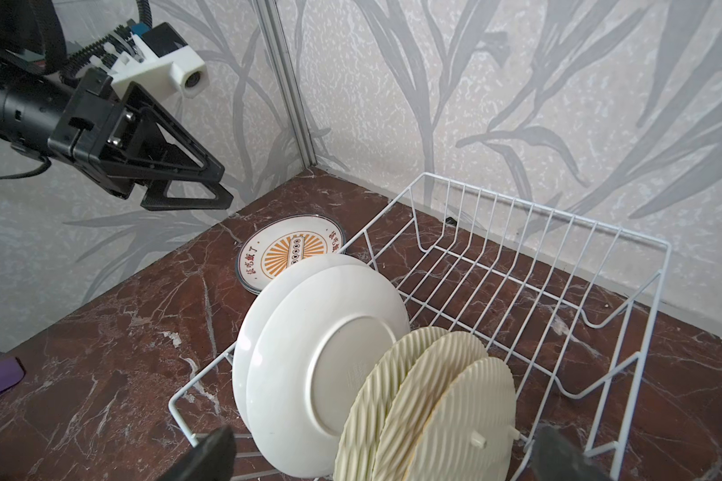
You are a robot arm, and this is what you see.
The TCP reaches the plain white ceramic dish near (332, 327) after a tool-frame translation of 1.8 inches left, 3.1 inches down and 6.3 inches forward.
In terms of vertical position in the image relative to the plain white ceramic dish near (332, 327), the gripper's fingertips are further down.
